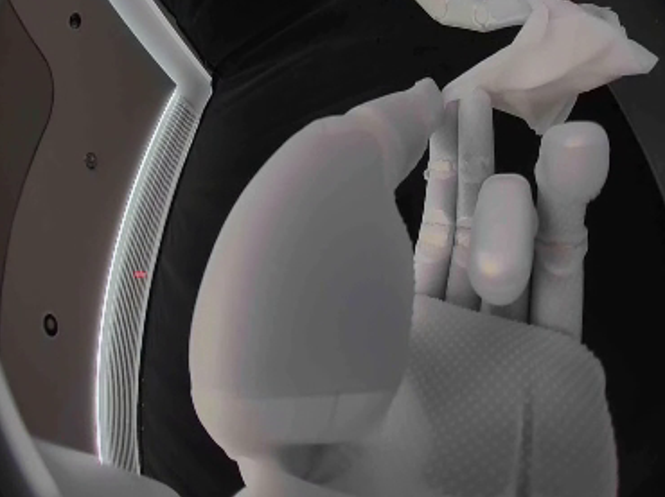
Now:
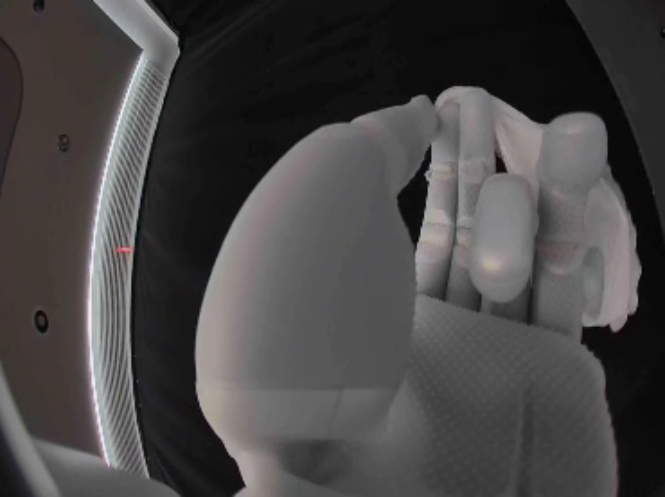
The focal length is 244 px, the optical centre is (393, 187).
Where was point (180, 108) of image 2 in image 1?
[209, 147]
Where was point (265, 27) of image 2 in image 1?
[297, 80]
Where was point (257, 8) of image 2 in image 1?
[290, 59]
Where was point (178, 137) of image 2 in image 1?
[205, 176]
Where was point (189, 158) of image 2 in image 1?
[215, 199]
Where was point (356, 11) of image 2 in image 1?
[388, 72]
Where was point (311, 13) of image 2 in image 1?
[343, 70]
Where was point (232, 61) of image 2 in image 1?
[263, 110]
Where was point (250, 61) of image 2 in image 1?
[281, 112]
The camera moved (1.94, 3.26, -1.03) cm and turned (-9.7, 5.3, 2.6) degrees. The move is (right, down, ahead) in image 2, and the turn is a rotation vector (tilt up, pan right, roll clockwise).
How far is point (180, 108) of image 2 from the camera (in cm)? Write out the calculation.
In image 1: (209, 147)
Lens distortion: too large to triangulate
Depth by eye: about 88.6 cm
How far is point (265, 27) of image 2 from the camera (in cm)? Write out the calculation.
In image 1: (297, 80)
Lens distortion: too large to triangulate
Depth by eye: about 79.8 cm
